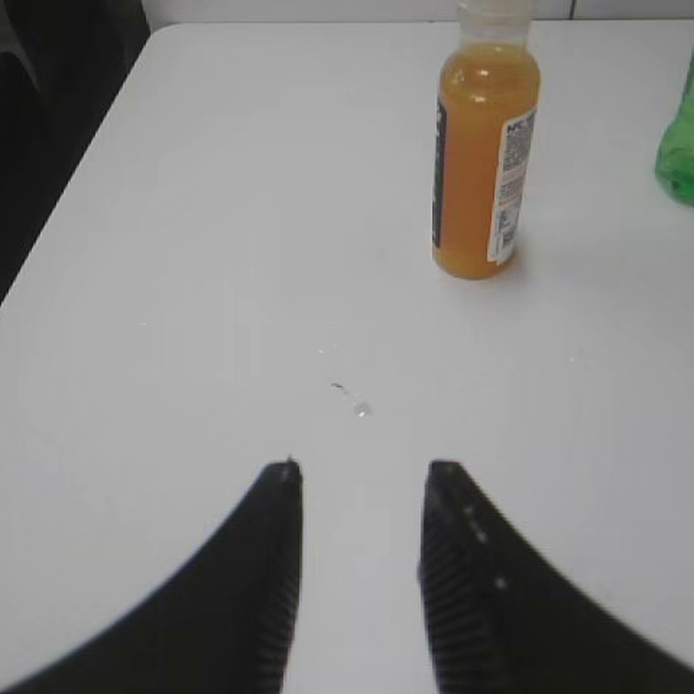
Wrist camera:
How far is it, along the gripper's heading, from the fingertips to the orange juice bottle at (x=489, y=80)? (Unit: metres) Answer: Approximately 0.262 metres.
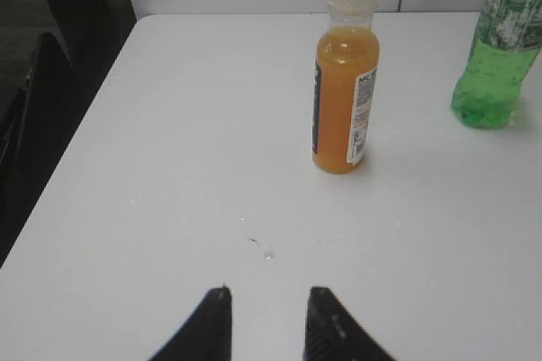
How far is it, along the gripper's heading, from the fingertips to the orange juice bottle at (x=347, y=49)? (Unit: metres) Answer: Approximately 0.262 metres.
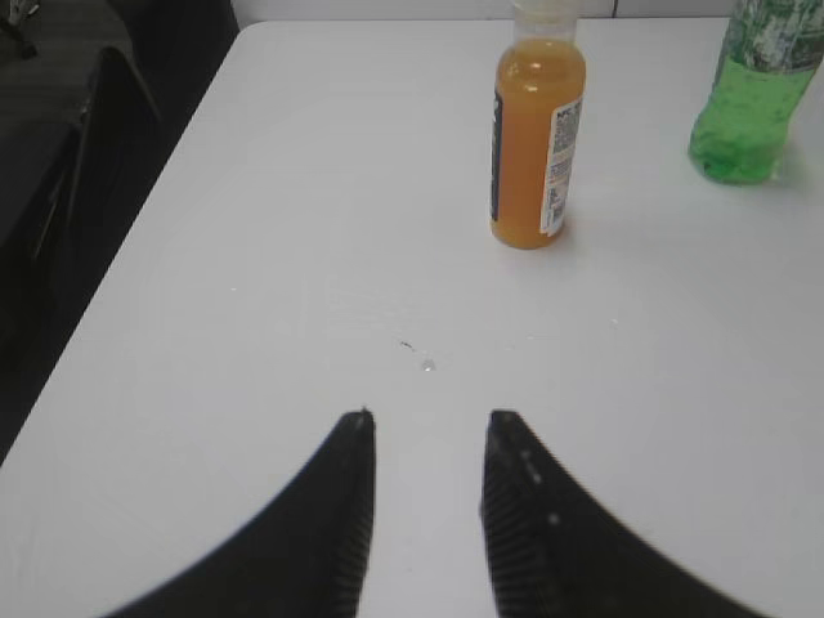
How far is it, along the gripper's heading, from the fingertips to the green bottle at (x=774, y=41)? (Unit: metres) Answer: Approximately 0.313 metres.
